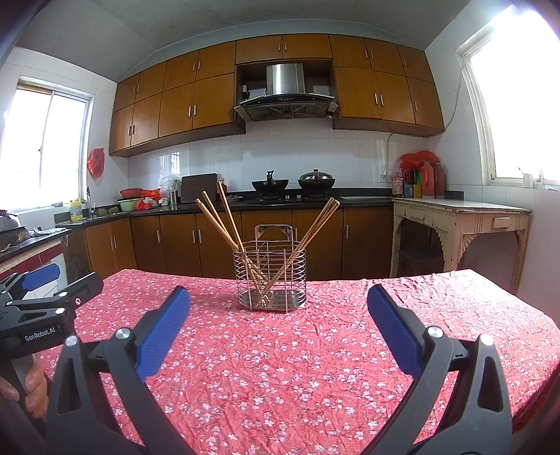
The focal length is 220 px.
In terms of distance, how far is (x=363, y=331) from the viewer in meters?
0.331

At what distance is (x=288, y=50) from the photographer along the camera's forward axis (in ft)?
4.853

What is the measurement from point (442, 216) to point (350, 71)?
1523 millimetres

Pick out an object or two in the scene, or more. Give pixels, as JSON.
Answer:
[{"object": "table", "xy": [455, 315]}, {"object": "wire utensil holder", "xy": [269, 276]}]

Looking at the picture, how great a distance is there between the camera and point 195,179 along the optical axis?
6.849ft

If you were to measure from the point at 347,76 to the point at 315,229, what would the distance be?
71.40 inches

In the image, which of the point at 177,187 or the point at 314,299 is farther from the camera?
the point at 177,187

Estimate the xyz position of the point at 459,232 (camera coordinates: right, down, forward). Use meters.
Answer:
(0.781, 0.017, 0.689)

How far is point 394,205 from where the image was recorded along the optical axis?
55.52 inches

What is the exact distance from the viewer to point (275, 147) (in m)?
2.017

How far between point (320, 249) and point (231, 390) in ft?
4.625

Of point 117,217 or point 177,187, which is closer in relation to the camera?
point 117,217

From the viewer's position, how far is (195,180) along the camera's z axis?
2087mm

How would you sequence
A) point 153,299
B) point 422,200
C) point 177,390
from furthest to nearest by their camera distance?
point 422,200, point 153,299, point 177,390

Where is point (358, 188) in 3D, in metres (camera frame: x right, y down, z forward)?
(0.785, -0.398, 2.004)

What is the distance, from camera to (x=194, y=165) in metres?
2.127

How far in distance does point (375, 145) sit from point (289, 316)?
2057 mm

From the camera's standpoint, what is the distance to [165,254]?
5.588 ft
